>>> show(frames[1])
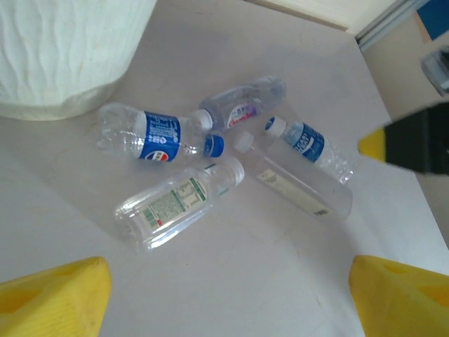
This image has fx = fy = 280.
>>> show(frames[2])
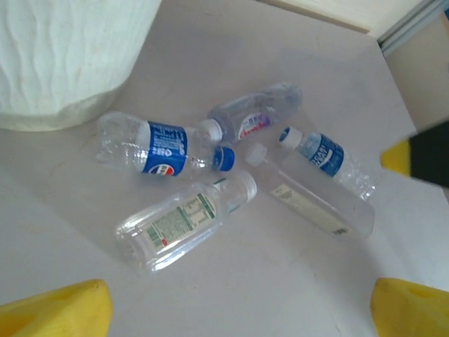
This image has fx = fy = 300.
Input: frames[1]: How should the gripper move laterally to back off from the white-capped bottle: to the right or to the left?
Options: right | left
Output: right
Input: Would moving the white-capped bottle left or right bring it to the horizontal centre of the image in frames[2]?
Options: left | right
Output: right
